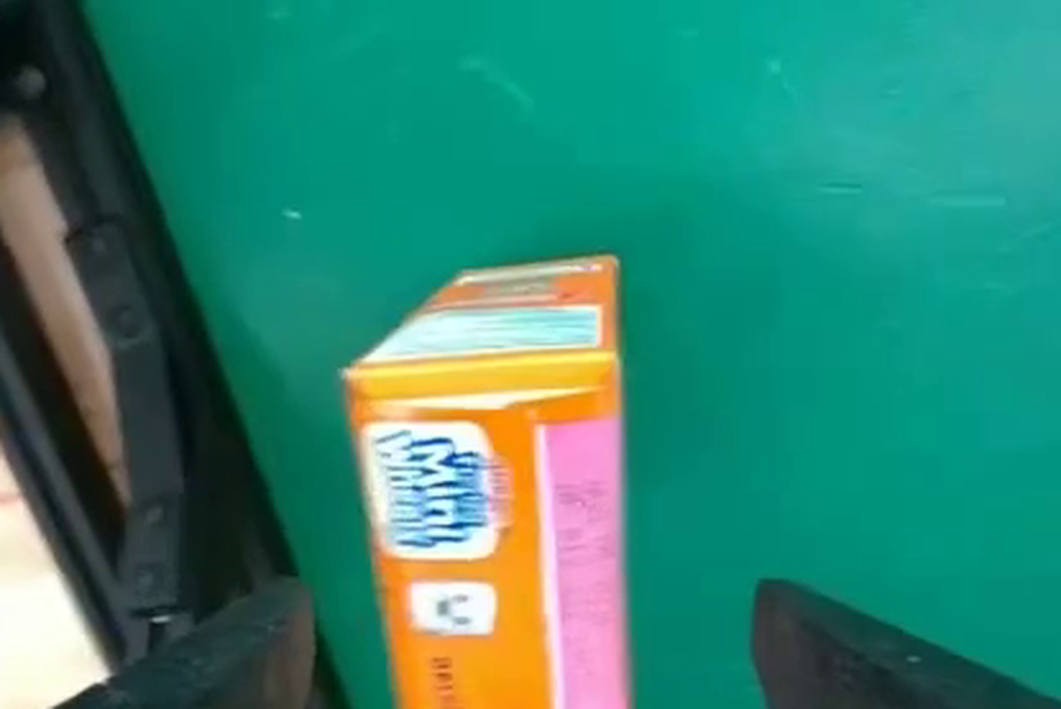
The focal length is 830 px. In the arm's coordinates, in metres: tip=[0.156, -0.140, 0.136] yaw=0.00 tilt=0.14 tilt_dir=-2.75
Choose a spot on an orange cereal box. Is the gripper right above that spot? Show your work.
Orange cereal box: pixel (492, 513)
Going straight down, the gripper lands at: (541, 555)
Error right in the image ~ -0.008 m
Error up in the image ~ 0.006 m
Image right, in the arm's axes = (cos(yaw), sin(yaw)) = (cos(0.00), sin(0.00)) = (1.000, 0.000)
Image up, in the arm's axes = (-sin(yaw), cos(yaw)) = (0.000, 1.000)
Move = error right * image right + error up * image up = -0.008 * (1.000, 0.000) + 0.006 * (0.000, 1.000) = (-0.008, 0.006) m
Target = tip + move = (0.156, -0.140) + (-0.008, 0.006) = (0.148, -0.134) m
Distance to move = sqrt((-0.008)**2 + 0.006**2) = 0.010 m
Lined up (within 0.02 m)? 0.010 < 0.02, so yes
